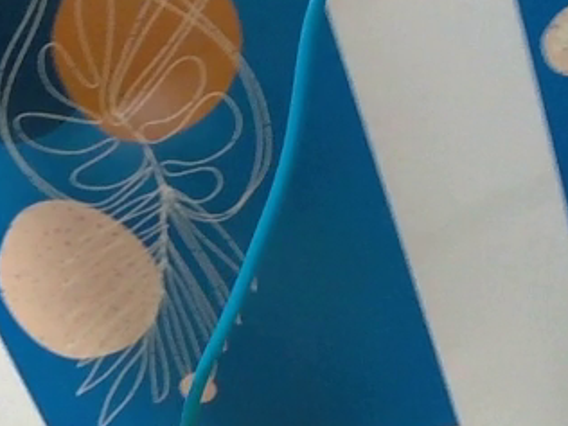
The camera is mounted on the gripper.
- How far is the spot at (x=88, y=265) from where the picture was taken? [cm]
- 65.3 cm.
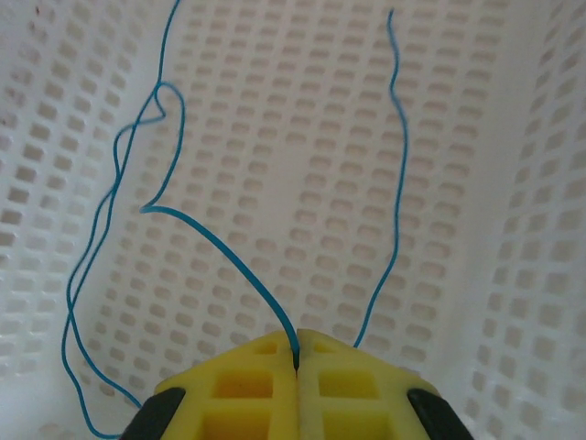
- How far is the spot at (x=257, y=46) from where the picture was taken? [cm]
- 19.7 cm.
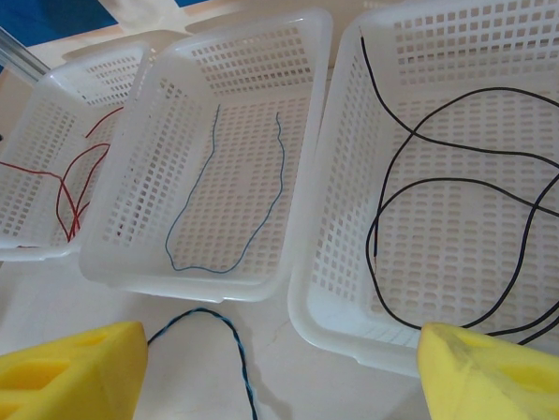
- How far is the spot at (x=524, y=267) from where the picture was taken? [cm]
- 32.4 cm.
